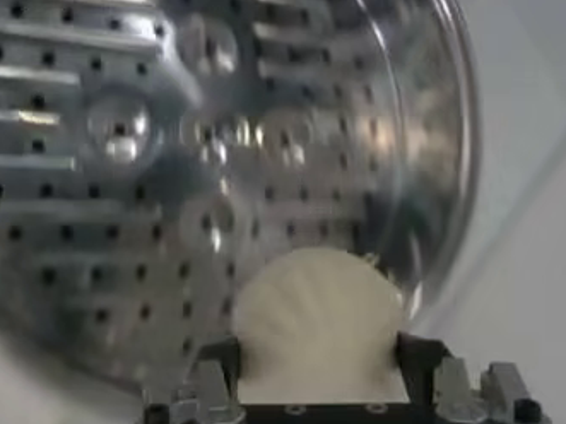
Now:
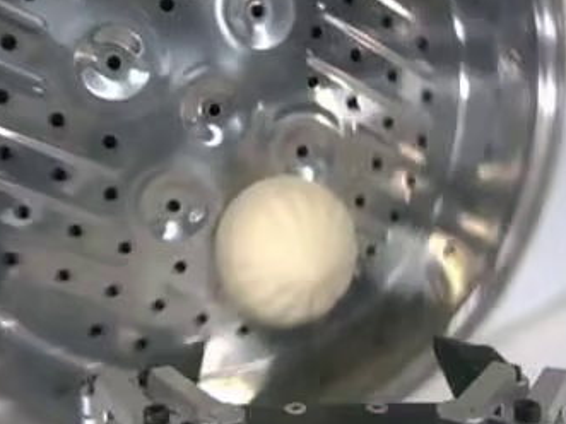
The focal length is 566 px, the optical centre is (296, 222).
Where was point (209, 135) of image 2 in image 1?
[211, 155]
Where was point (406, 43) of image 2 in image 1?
[324, 28]
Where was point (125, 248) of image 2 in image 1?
[183, 271]
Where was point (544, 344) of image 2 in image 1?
[532, 232]
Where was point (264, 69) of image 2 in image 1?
[231, 89]
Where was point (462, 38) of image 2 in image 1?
[364, 6]
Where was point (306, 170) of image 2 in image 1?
[294, 153]
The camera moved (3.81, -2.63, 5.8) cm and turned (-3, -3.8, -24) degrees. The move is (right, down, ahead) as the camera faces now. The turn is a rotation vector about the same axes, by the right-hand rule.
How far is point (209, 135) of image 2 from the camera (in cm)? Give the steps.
Same point in image 1: (211, 155)
Lens distortion: small
Corrected for the turn = (211, 155) rotated by (3, 3.8, 24) degrees = (288, 105)
Parallax in x = 288 - 209 = 79 px
Pixels from centre = 288 - 296 = -8 px
Depth = (focal length × move right - pixels from centre × move ahead) / parallax = (566 × 3.81 - (-8) × 5.8) / 79 = (2156.46 - (-46.4)) / 79 = 2202.86 / 79 = 27.9 cm
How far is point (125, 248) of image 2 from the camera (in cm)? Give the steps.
Same point in image 1: (183, 271)
Lens distortion: small
Corrected for the turn = (183, 271) rotated by (3, 3.8, 24) degrees = (217, 200)
Parallax in x = 217 - 125 = 92 px
Pixels from centre = 217 - 296 = -79 px
Depth = (focal length × move right - pixels from centre × move ahead) / parallax = (566 × 3.81 - (-79) × 5.8) / 92 = (2156.46 - (-458.2)) / 92 = 2614.66 / 92 = 28.4 cm
